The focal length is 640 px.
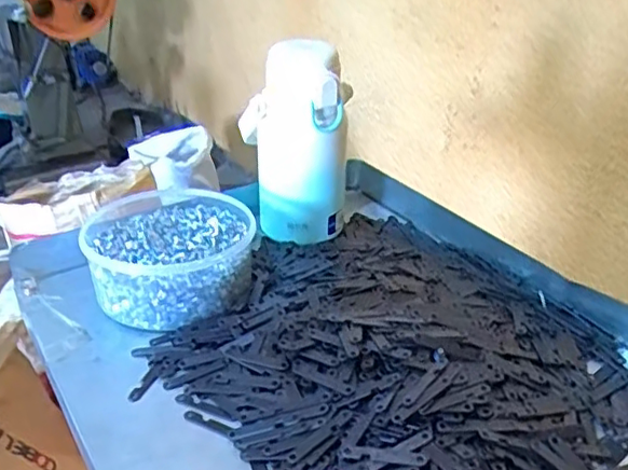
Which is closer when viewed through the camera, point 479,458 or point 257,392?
point 479,458

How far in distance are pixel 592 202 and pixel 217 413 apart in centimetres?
115.7

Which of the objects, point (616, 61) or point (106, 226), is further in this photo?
point (616, 61)

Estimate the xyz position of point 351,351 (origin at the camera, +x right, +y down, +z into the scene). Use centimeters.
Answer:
(2.7, 8.6, 46.6)

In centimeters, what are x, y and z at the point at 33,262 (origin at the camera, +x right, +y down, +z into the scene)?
(-26.7, 2.6, 60.9)

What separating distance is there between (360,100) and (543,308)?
5.453 ft

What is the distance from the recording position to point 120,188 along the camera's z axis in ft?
5.00

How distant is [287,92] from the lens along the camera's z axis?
0.63m

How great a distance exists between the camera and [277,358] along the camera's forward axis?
1.584ft

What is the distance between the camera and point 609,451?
41.9 cm

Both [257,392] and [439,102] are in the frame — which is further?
[439,102]

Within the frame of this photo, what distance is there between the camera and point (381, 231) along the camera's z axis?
689mm

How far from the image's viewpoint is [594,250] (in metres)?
1.40

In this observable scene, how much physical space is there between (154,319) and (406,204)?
1.076 feet

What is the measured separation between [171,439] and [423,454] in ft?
0.55

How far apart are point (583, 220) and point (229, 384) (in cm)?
115.4

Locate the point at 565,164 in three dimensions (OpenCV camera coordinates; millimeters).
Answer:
(558, -157, 1412)

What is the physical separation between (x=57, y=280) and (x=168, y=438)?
0.25 m

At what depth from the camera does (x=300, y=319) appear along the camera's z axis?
506mm

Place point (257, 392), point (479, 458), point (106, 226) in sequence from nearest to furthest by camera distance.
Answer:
1. point (479, 458)
2. point (257, 392)
3. point (106, 226)

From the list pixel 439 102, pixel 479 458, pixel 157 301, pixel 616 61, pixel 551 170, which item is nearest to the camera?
pixel 479 458

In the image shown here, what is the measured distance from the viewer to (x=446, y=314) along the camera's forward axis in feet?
1.66

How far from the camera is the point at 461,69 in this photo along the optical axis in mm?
1618
